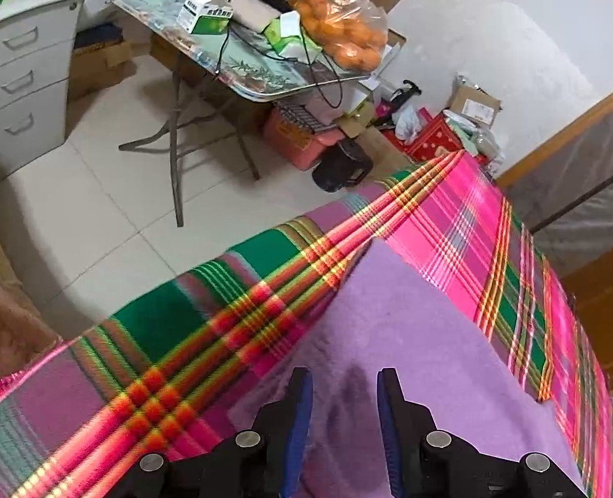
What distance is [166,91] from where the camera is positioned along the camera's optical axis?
1243 millimetres

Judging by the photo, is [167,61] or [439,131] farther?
[167,61]

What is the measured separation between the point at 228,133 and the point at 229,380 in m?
1.293

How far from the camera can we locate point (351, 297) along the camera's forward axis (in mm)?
166

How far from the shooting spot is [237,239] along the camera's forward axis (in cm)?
104.4

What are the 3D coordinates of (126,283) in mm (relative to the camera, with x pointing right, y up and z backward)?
(-488, -76, -776)

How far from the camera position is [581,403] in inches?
12.88

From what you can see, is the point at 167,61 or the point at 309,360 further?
the point at 167,61

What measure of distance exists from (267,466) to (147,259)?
0.897 m

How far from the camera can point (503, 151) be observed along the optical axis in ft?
4.157

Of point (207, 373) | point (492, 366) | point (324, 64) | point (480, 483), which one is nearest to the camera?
point (480, 483)

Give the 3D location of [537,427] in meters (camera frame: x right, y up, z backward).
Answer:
(0.196, -0.149, -0.194)

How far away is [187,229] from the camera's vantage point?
3.167 ft

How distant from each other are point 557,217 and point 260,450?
203.6cm

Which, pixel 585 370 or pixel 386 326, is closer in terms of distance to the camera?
pixel 386 326

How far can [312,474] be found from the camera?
11.4 centimetres

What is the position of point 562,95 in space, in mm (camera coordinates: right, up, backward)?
(1069, 737, -977)

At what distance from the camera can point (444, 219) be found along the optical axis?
325mm

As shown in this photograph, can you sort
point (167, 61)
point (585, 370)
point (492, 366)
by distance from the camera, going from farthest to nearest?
point (167, 61), point (585, 370), point (492, 366)

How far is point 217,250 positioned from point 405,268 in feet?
2.819

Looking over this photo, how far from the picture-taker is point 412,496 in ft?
0.174

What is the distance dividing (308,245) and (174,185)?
85.9cm

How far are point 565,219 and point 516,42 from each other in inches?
41.92
